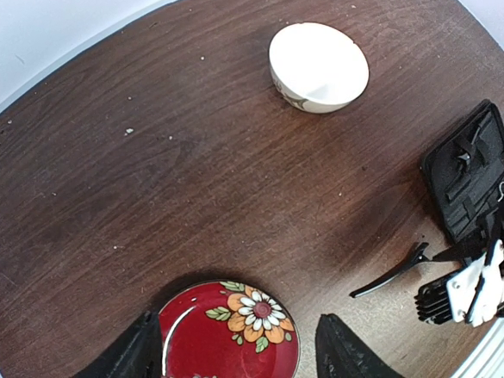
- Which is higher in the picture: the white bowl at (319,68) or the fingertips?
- the white bowl at (319,68)
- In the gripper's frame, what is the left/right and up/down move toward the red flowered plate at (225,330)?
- left: 1.3 cm and down: 17.2 cm
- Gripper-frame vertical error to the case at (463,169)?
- down: 2.8 cm
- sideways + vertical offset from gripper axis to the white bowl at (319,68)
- right: 10.4 cm and up: 7.6 cm
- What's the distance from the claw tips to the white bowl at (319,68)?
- 33.8 cm
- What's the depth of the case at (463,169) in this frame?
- 31.3 cm
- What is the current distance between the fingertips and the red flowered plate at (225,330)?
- 21.3 cm
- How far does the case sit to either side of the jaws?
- right: 30.7 cm
